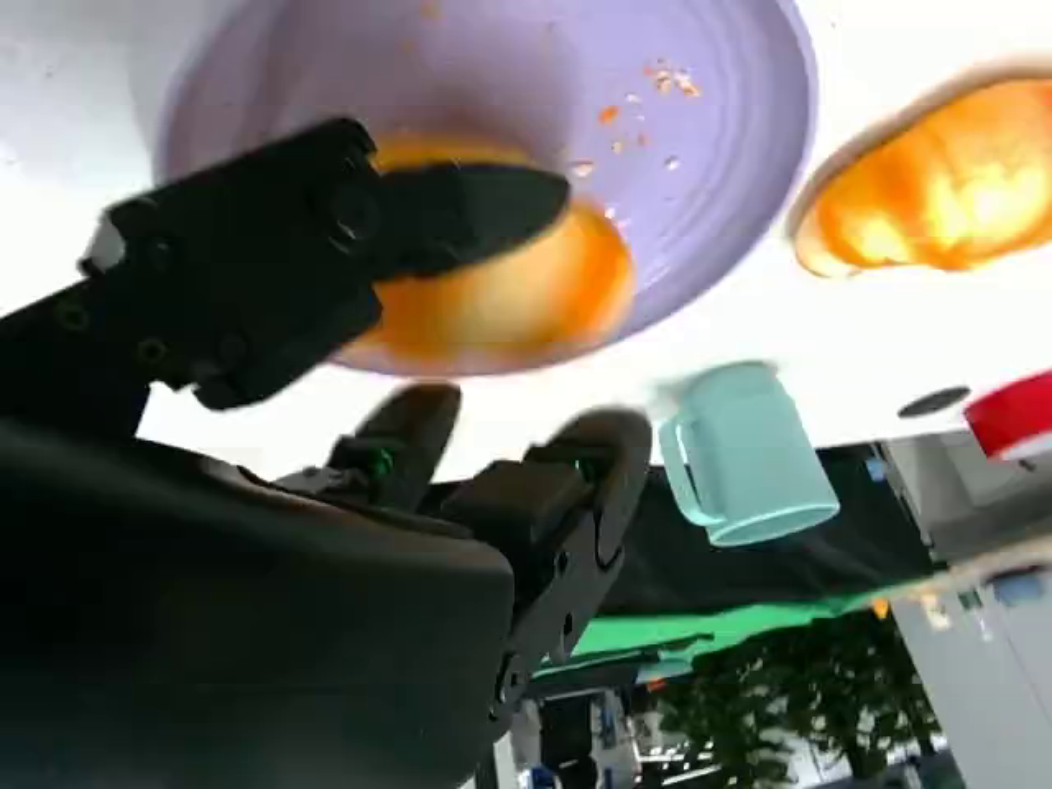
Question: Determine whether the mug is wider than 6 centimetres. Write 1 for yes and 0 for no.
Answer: 1

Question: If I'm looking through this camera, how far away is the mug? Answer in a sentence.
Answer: Relative to the camera, the mug sits at a depth of 36.9 centimetres.

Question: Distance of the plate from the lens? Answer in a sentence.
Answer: The distance between the lens and the plate is 20.1 centimetres.

